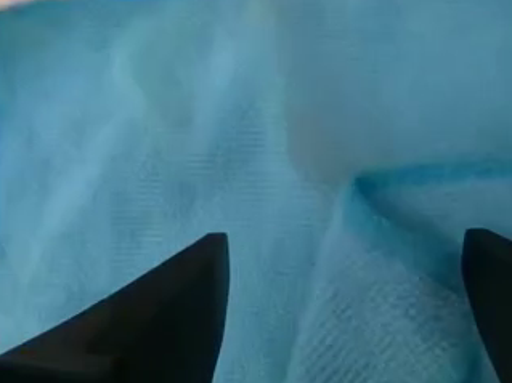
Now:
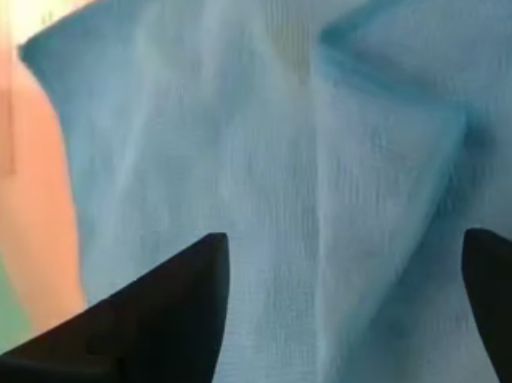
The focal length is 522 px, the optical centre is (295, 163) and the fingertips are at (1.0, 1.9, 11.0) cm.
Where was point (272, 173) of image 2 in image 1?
[249, 271]
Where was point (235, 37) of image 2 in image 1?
[240, 106]
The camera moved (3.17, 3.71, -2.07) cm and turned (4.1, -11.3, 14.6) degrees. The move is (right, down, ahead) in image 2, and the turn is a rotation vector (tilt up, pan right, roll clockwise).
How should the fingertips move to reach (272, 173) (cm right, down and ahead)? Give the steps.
Same point in image 1: (249, 271)
Lens distortion: small
With the camera's turn undone = (249, 271) rotated by (-4.1, 11.3, -14.6) degrees = (386, 306)
Disparity in y = 306 - 173 = 133 px
Pixels from centre = 306 - 163 = 143 px
Depth = (focal length * move down - pixels from centre * move ahead) / disparity = (522 * 3.71 - 143 * (-2.07)) / 133 = (1936.62 - (-296.01)) / 133 = 2232.63 / 133 = 16.8 cm
Right of the camera = (x - centre x) * depth / focal length = (272 - 295) * 16.8 / 522 = -0.7 cm
Down from the camera = (y - centre y) * depth / focal length = (173 - 163) * 16.8 / 522 = 0.3 cm
From the fingertips = (right, down, depth) - fingertips = (-0.7, 0.3, 16.8) - (1.0, 1.9, 11.0) = (-1.7, -1.6, 5.8) cm
Is that point where the fingertips would close? no
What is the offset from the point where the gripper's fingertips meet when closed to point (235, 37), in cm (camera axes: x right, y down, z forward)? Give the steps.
Same point in image 1: (240, 106)
Lens distortion: small
With the camera's turn undone = (240, 106) rotated by (-4.1, 11.3, -14.6) degrees = (334, 146)
Disparity in y = 146 - 37 = 109 px
Pixels from centre = 146 - 163 = -17 px
Depth = (focal length * move down - pixels from centre * move ahead) / disparity = (522 * 3.71 - (-17) * (-2.07)) / 109 = (1936.62 - 35.19) / 109 = 1901.43 / 109 = 17.4 cm
Right of the camera = (x - centre x) * depth / focal length = (235 - 295) * 17.4 / 522 = -2.0 cm
Down from the camera = (y - centre y) * depth / focal length = (37 - 163) * 17.4 / 522 = -4.2 cm
From the fingertips = (right, down, depth) - fingertips = (-2.0, -4.2, 17.4) - (1.0, 1.9, 11.0) = (-3.0, -6.1, 6.4) cm
Is that point where the fingertips would close? no
